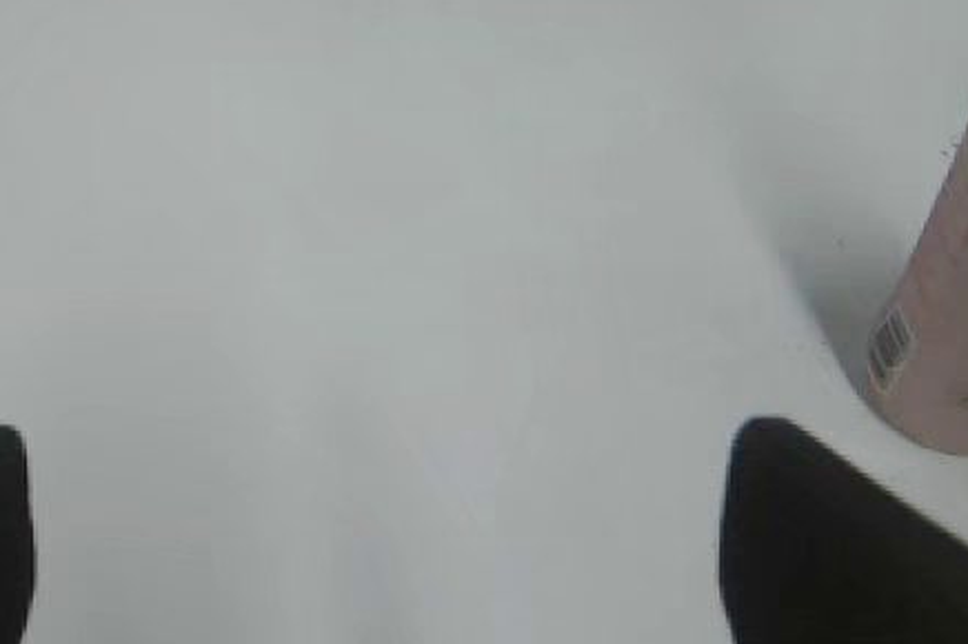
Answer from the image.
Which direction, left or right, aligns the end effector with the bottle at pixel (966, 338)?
Right
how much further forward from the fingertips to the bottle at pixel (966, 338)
22.5 centimeters
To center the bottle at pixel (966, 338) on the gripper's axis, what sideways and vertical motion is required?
Right by 19.9 centimeters / down by 10.4 centimeters
